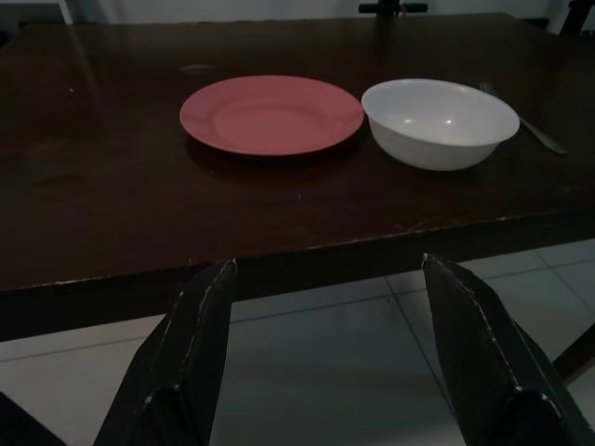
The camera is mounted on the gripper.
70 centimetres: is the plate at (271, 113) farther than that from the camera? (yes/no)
No.
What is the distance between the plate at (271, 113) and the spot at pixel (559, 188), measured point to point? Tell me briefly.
Approximately 29.4 centimetres.
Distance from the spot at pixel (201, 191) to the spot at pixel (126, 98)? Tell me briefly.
23.1 centimetres or so.
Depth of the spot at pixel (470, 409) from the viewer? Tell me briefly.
7.9 centimetres.
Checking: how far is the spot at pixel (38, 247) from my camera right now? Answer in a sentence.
Its depth is about 26.2 centimetres.
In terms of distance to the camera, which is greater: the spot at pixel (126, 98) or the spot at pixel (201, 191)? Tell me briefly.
The spot at pixel (126, 98), by depth.
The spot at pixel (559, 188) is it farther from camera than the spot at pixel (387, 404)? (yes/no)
No.
